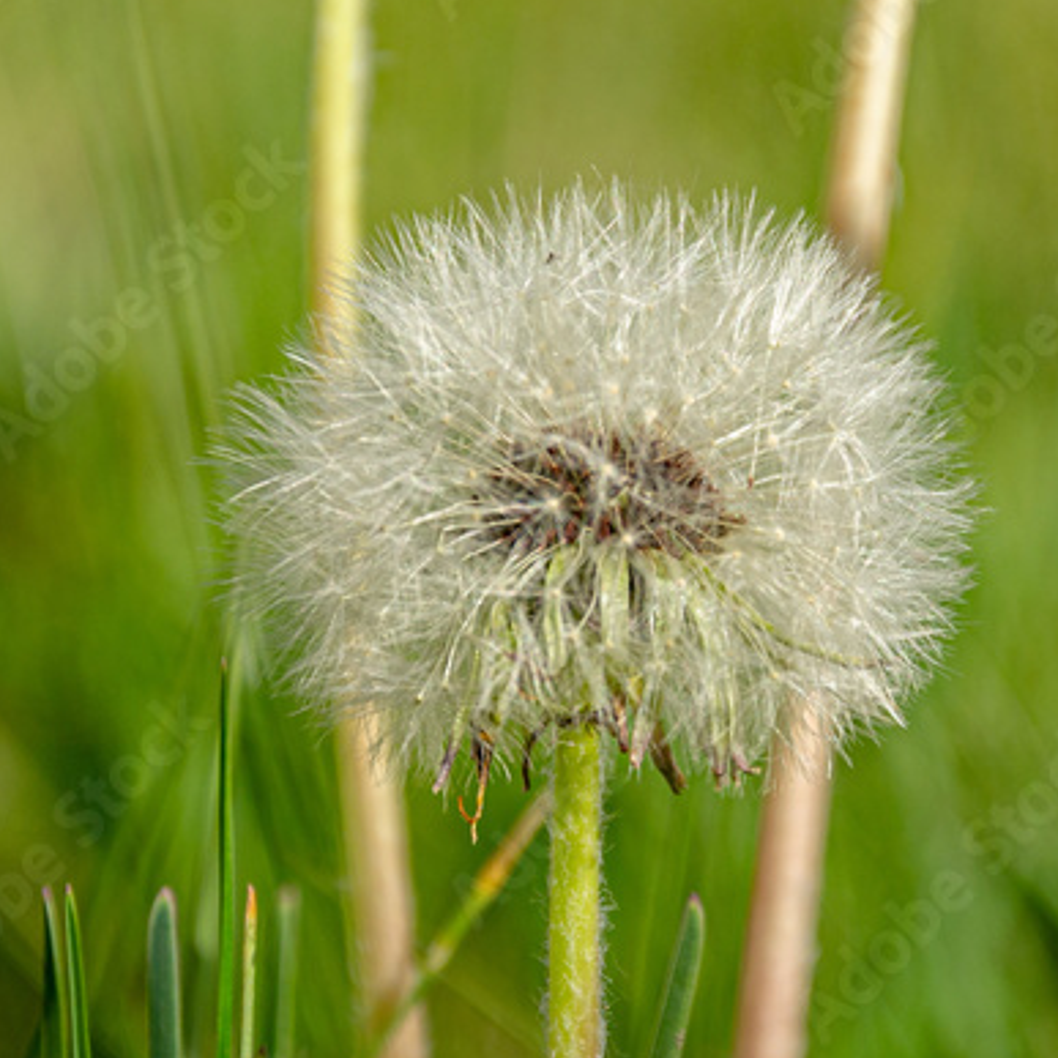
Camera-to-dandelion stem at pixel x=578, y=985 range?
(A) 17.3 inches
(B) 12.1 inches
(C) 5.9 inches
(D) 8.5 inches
C
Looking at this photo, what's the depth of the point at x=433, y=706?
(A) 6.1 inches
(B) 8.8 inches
A
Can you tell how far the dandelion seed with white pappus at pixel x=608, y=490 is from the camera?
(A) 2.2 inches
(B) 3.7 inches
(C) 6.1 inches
C
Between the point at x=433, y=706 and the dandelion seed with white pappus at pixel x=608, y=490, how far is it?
0.6 inches
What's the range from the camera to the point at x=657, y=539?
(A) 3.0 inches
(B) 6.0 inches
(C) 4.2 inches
B
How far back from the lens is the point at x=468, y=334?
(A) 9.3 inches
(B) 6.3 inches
B
